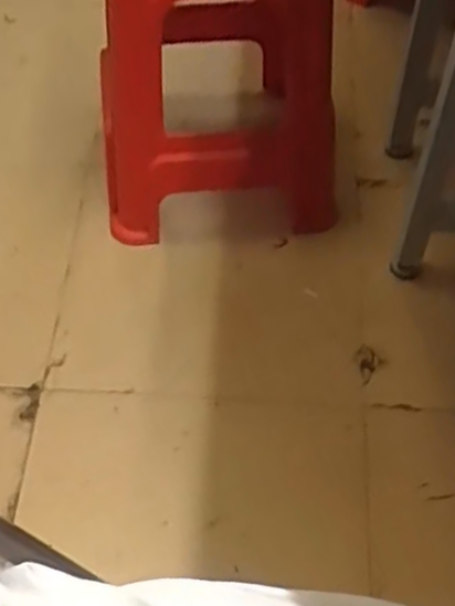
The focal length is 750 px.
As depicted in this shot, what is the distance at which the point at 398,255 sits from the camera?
4.534ft

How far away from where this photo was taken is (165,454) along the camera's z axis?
1137 mm

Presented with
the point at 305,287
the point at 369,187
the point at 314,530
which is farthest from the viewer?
the point at 369,187

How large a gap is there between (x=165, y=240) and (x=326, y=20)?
1.574 feet

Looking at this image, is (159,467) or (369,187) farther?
(369,187)

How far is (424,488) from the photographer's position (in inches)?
43.15

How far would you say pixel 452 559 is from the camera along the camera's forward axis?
101.8cm

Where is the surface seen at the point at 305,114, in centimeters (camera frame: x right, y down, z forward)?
(13.4, -31.2, 138.4)

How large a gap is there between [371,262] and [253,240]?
0.245 m

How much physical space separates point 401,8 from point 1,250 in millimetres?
1317

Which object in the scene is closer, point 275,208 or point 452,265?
point 452,265

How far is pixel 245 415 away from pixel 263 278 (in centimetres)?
36.5

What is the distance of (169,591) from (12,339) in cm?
110.1

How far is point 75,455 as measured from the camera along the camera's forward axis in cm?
114.4

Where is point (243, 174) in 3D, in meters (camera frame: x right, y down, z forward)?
(0.030, -0.224, 1.453)

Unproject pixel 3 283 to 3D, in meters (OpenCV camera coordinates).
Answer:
(-0.415, -0.030, 1.442)

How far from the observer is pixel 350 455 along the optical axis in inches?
45.04

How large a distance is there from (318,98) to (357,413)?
542 mm

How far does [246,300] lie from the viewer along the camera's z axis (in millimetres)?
1465

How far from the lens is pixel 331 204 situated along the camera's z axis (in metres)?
1.482

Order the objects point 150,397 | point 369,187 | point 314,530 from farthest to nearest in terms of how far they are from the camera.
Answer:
point 369,187
point 150,397
point 314,530

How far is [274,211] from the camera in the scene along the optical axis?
1490 mm
